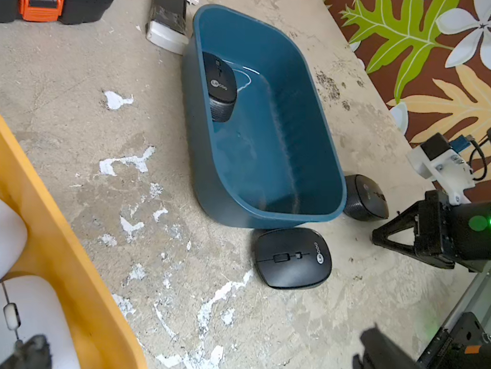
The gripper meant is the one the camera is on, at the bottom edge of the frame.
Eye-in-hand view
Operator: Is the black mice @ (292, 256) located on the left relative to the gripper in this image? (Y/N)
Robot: N
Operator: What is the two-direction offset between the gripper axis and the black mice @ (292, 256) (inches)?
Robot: right: 3.2 inches; down: 5.1 inches
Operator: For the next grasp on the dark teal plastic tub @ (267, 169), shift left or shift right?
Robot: right
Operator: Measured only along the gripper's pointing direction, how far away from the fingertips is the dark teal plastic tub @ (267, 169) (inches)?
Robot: 11.4 inches
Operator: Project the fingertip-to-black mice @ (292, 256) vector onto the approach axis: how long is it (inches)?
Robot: 7.4 inches
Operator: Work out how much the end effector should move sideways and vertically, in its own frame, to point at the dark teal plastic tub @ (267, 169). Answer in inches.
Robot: right: 2.7 inches; down: 3.5 inches
